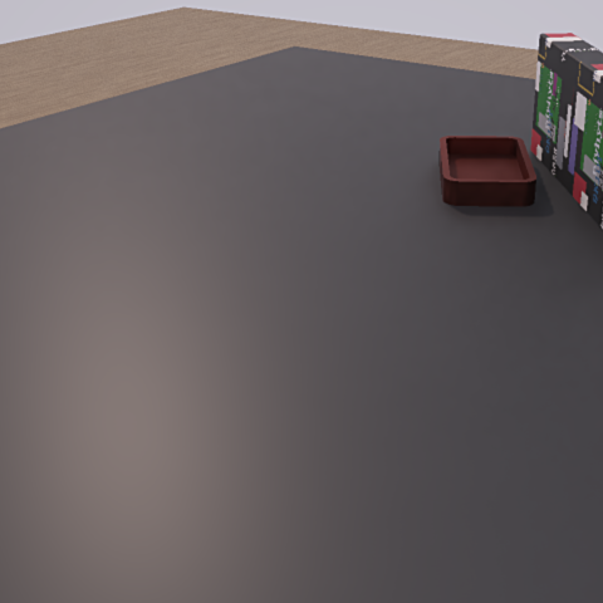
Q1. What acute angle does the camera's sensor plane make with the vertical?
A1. 26 deg

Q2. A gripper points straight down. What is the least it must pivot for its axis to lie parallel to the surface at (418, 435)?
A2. 90 deg

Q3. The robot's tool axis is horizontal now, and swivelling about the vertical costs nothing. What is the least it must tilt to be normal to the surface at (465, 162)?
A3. 90 deg

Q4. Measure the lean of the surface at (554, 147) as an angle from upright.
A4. 0 deg

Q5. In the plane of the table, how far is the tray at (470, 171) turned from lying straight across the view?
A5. 84 deg

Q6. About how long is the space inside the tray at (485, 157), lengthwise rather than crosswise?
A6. 85 millimeters

